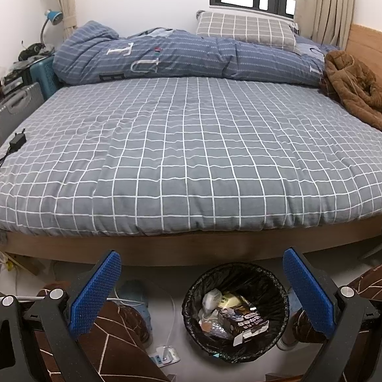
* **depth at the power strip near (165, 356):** 0.519 metres
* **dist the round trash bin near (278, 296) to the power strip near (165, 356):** 0.434 metres
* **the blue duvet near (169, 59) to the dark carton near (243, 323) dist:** 1.126 metres
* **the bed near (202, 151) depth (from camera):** 0.450 metres
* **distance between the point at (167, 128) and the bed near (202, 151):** 0.145 metres
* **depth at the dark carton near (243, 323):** 0.466 metres
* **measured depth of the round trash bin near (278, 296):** 0.470 metres
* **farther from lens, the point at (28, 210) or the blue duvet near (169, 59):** the blue duvet near (169, 59)
